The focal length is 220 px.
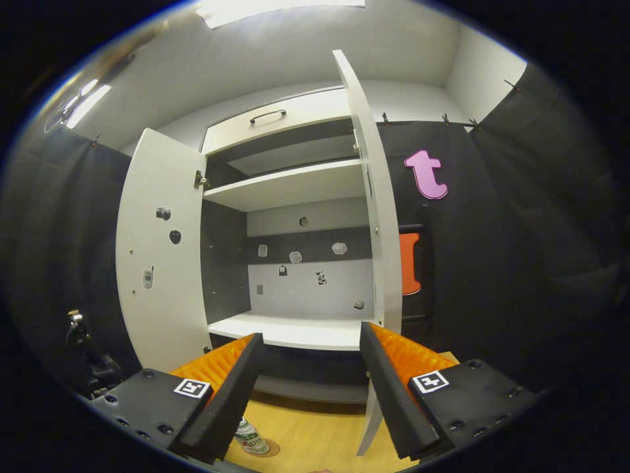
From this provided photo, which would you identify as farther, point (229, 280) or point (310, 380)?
point (229, 280)

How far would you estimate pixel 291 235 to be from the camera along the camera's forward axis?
31.11 inches

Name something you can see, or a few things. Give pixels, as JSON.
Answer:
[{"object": "bottle", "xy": [249, 438]}]

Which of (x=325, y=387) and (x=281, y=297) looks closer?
(x=325, y=387)

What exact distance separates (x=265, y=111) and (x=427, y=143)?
0.804 metres

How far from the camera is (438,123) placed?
85.9cm

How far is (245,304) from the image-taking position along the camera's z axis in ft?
2.502

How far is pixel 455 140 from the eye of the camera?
2.685 ft

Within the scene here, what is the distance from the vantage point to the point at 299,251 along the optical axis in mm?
775

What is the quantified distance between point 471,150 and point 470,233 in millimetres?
511

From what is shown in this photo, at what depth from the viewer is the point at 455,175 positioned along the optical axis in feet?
2.647

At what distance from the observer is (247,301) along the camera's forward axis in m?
0.781

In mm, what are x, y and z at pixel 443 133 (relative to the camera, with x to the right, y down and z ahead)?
(695, -633, 844)

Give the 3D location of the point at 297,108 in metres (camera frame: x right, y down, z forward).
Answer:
(-0.046, -0.429, 0.509)

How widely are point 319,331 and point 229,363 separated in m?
0.489

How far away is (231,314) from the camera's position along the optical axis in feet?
2.189

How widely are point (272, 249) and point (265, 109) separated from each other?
1.916ft

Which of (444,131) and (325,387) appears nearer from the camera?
(325,387)
